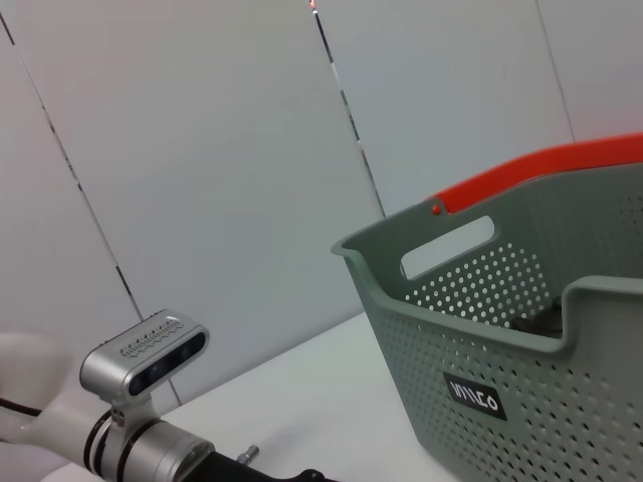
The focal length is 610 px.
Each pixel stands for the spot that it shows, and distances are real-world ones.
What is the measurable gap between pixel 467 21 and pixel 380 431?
1.450ft

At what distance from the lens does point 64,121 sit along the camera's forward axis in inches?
31.03

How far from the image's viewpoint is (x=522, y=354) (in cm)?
32.3

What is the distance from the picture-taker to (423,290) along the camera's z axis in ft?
1.878

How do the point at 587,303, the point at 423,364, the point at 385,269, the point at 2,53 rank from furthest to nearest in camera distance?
the point at 2,53, the point at 385,269, the point at 423,364, the point at 587,303

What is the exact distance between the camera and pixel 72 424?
44.7 centimetres

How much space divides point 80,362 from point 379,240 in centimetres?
49.1

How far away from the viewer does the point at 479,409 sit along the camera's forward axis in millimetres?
391

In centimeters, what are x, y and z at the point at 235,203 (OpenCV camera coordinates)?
(-13.1, -5.5, 86.3)

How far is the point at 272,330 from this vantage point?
895mm

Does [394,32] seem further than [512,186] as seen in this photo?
Yes

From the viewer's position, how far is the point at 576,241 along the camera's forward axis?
0.593 meters

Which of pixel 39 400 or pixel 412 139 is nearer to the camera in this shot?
pixel 39 400

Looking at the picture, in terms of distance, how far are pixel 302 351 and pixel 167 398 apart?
198 millimetres

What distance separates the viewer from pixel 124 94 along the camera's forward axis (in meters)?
0.806

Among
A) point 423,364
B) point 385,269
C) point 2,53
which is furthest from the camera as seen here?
point 2,53

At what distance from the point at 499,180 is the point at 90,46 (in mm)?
545

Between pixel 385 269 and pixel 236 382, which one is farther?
pixel 236 382

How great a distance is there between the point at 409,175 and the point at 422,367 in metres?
0.459

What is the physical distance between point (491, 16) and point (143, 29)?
0.449 m

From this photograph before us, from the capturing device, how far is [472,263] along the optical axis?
59.2cm

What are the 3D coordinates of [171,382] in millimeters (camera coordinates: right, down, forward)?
(-218, 195, 852)

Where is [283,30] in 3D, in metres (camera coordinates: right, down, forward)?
(-0.062, -0.299, 0.863)
